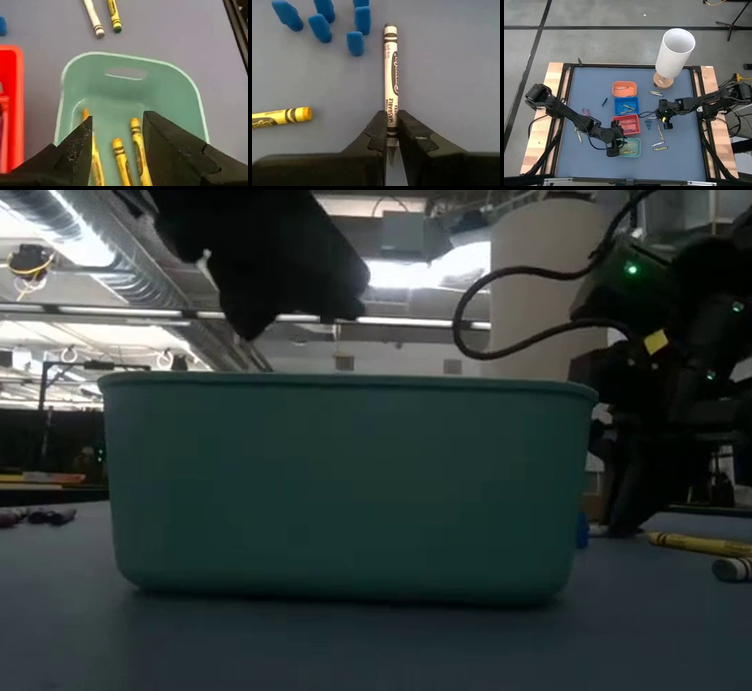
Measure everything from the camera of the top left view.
depth to the surface at (x=176, y=185)	7.6 cm
camera-to-green tray located at (x=180, y=93) distance	21.0 cm
range to the surface at (x=94, y=77)	20.8 cm
